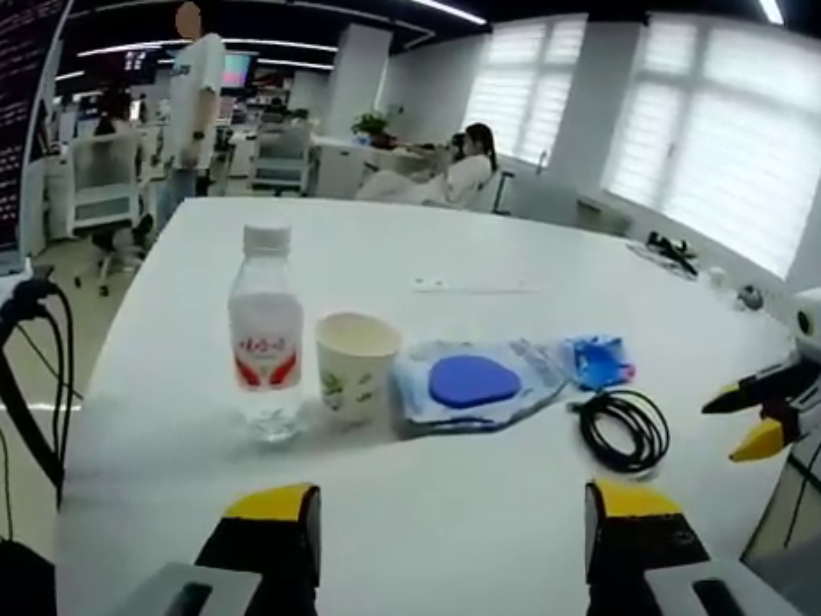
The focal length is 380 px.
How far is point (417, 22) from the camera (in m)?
4.385
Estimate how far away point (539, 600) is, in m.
0.206
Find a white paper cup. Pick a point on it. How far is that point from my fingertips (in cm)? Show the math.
Where the fingertips would meet: pixel (445, 466), depth ≈ 12.4 cm
White paper cup: pixel (355, 366), depth ≈ 28.2 cm
Forward = object depth − fingertip depth = 28.2 − 12.4 = 15.8 cm
Right of the fingertips ≈ -7.2 cm
Down from the fingertips ≈ -1.6 cm
Distance = √(forward² + right² + down²) = √(15.8² + (-7.2)² + (-1.6)²) = 17.4 cm
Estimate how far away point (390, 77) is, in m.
6.005
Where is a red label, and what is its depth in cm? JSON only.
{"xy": [263, 334], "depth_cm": 22.3}
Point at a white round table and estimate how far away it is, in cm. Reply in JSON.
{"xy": [458, 274], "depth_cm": 71.1}
